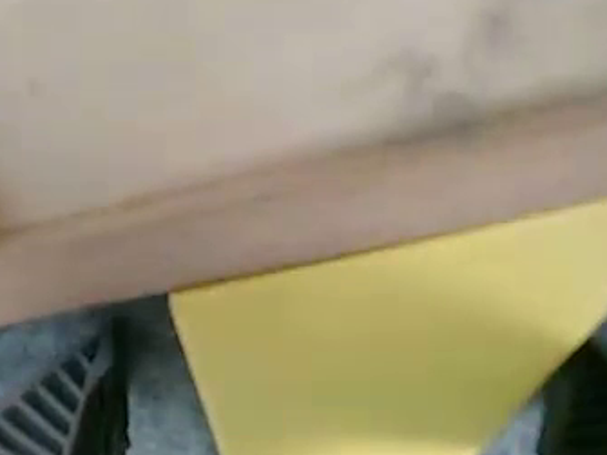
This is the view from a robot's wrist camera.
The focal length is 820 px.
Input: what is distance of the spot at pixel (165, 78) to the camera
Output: Around 3.7 inches.
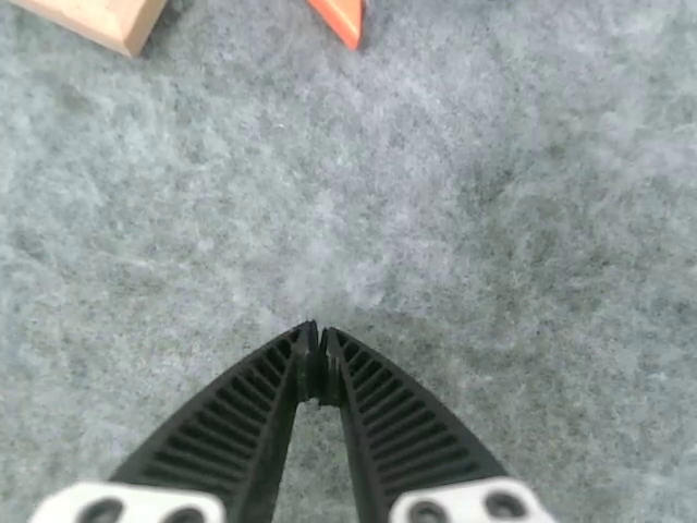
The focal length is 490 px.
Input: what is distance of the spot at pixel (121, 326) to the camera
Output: Around 4.9 inches.
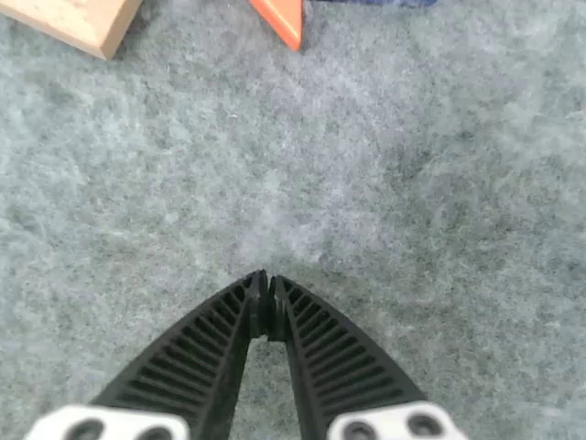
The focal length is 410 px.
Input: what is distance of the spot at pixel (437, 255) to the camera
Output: Around 5.5 inches.
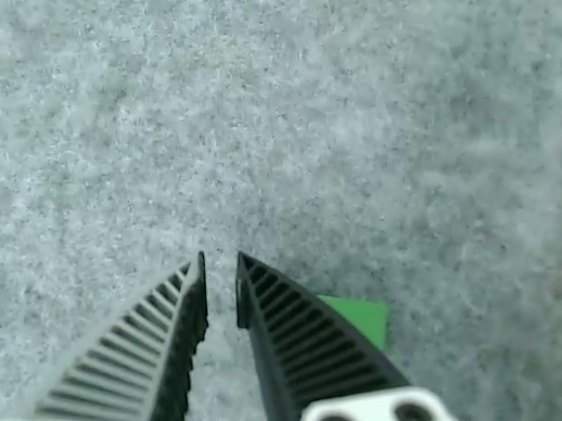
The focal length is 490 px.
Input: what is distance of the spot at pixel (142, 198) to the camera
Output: Around 6.8 inches.
